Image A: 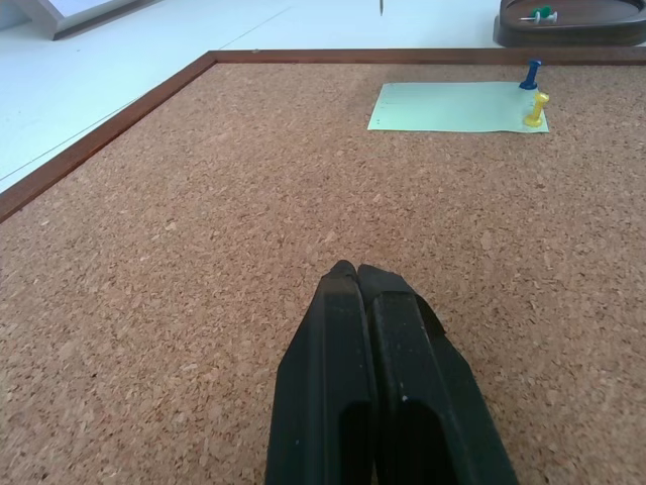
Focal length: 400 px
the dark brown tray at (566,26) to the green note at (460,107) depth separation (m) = 0.06
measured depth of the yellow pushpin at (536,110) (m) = 0.17
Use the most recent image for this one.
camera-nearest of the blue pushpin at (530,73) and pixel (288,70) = blue pushpin at (530,73)
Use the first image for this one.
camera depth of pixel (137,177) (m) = 0.18
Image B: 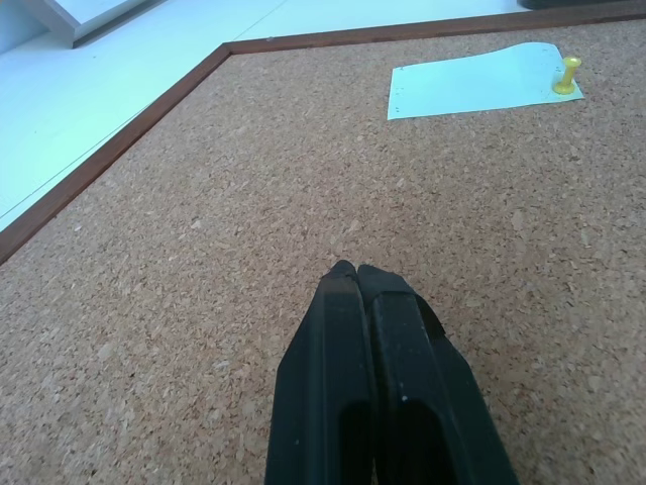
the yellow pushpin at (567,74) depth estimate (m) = 0.16
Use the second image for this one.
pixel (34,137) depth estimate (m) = 0.28
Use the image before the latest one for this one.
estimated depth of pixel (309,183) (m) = 0.16
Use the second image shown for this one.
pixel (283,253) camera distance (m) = 0.13
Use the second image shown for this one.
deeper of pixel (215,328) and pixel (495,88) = pixel (495,88)
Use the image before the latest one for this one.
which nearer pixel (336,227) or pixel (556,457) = pixel (556,457)
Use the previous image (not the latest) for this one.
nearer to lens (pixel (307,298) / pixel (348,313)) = pixel (348,313)
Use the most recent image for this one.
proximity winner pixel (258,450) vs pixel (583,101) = pixel (258,450)
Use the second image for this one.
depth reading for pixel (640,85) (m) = 0.15
